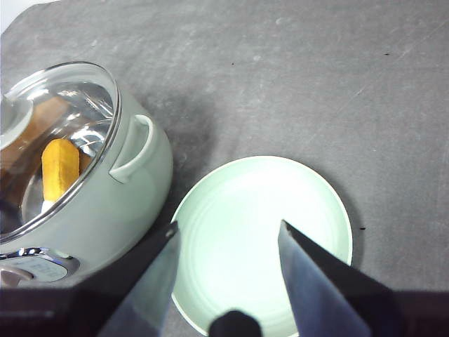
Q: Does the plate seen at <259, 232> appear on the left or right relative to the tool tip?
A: right
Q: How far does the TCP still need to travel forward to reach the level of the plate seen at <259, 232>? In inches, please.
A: 7.3
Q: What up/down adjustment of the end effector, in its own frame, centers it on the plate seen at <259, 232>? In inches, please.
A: down: 4.8
